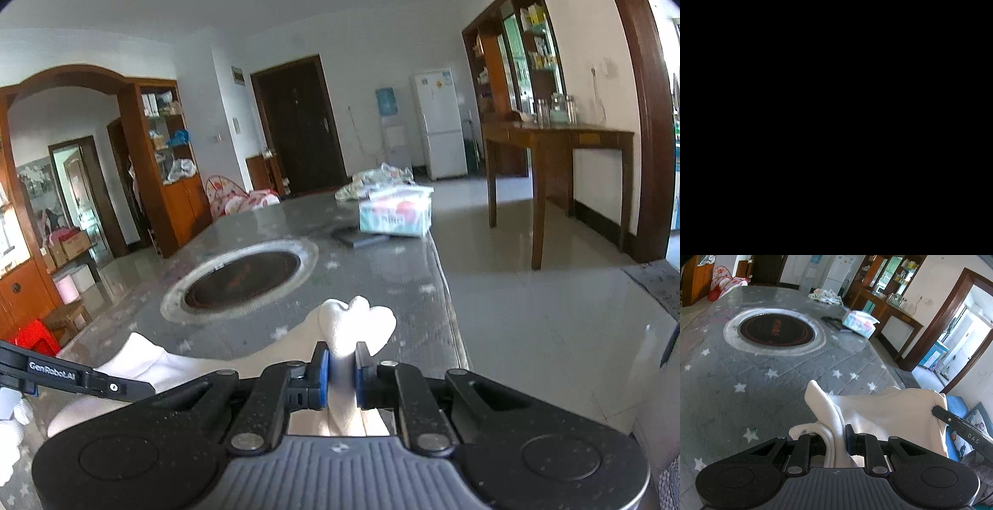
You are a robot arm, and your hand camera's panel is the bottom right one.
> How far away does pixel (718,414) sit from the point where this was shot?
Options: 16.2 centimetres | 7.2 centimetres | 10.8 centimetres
16.2 centimetres
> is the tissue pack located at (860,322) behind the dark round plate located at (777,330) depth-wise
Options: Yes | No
Yes
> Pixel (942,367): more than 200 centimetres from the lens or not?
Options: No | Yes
Yes
